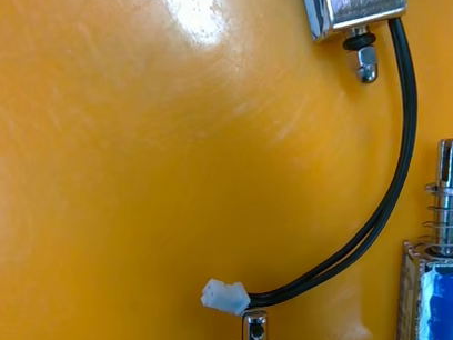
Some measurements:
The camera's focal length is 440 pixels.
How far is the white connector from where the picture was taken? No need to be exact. 10 cm
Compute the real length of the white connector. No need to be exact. 1 cm
